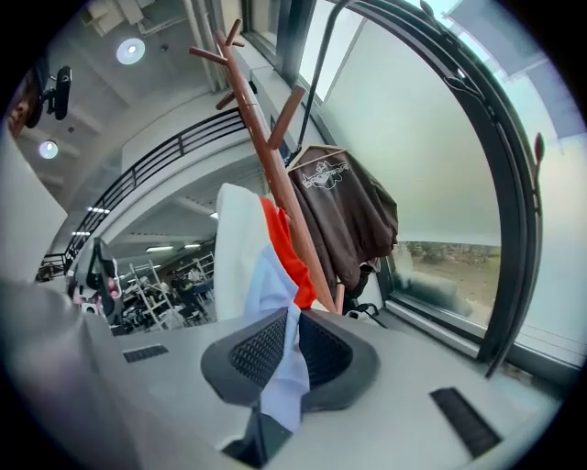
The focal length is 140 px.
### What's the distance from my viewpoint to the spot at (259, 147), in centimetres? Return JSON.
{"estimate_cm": 18.3}

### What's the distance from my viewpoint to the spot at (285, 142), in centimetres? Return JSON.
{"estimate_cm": 112.9}

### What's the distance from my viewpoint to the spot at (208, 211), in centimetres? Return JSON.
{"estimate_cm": 358.4}

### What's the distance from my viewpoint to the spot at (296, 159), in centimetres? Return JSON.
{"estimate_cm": 70.5}

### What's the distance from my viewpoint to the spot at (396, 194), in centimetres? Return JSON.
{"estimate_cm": 73.2}

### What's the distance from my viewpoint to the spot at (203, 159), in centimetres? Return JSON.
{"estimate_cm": 182.1}

